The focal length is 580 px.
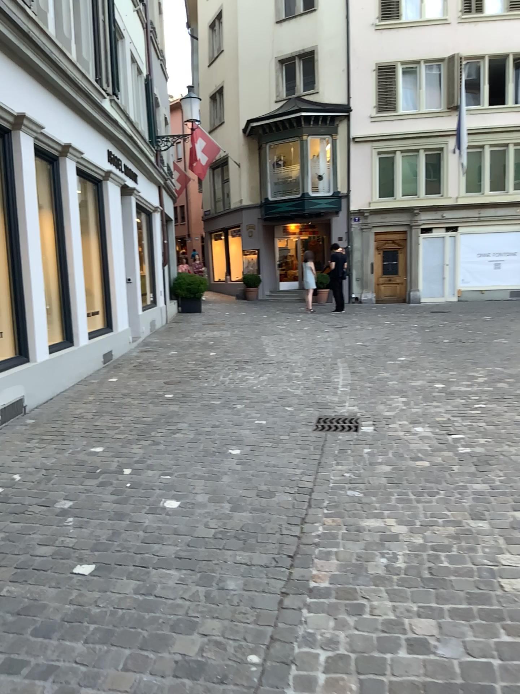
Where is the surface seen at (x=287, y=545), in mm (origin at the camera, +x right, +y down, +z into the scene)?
(133, 967, 2719)

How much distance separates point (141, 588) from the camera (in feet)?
7.71

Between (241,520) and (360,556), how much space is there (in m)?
0.67

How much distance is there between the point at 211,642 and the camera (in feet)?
6.66

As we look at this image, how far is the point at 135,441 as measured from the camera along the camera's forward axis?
4262 millimetres

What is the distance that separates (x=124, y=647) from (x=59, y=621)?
1.05 ft

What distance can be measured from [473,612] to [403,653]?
371 millimetres

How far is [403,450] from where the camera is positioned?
3980 mm

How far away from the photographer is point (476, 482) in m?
3.31

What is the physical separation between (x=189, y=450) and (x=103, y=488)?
816 mm

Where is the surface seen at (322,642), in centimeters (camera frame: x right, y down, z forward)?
(22, 106, 202)

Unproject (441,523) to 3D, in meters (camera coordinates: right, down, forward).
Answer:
(0.90, 0.91, 2.85)

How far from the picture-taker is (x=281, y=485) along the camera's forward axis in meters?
3.45

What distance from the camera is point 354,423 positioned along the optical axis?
4.65 metres

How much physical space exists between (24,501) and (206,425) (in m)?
1.71

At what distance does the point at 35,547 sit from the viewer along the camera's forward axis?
2707mm

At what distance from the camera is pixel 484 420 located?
447 cm
